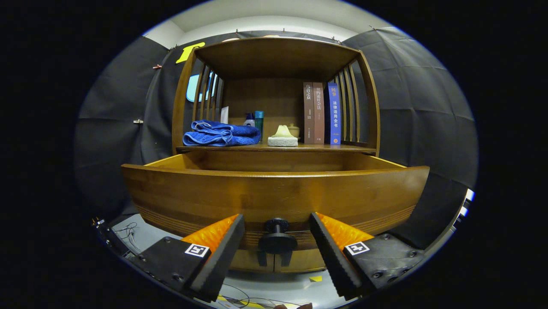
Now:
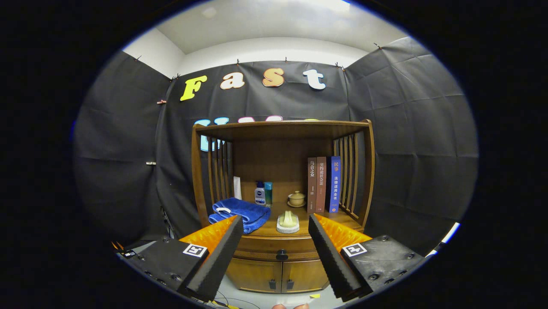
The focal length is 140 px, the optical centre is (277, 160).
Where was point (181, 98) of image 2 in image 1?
[177, 61]
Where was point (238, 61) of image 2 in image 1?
[237, 30]
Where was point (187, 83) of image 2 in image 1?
[184, 49]
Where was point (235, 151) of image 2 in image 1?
[226, 88]
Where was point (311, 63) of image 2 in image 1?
[308, 34]
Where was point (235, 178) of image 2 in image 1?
[223, 109]
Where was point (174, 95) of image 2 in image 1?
[170, 60]
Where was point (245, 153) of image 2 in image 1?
[236, 90]
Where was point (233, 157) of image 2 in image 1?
[223, 94]
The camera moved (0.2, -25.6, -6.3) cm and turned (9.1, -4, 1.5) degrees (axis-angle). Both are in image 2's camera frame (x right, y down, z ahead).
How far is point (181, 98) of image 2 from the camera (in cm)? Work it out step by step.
Match in image 1: (177, 61)
Lens distortion: too large to triangulate
Depth by eye ≈ 103.7 cm
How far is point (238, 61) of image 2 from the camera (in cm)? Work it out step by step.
Match in image 1: (237, 30)
Lens distortion: too large to triangulate
Depth by eye ≈ 106.2 cm
